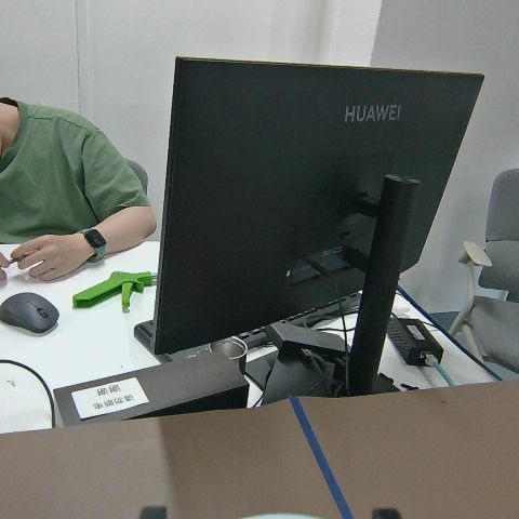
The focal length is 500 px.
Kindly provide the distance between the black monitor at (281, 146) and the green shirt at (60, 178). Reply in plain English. About 79.9 centimeters apart.
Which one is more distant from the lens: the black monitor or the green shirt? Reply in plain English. The green shirt is more distant.
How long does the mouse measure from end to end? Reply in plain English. I'd say 9.6 centimeters.
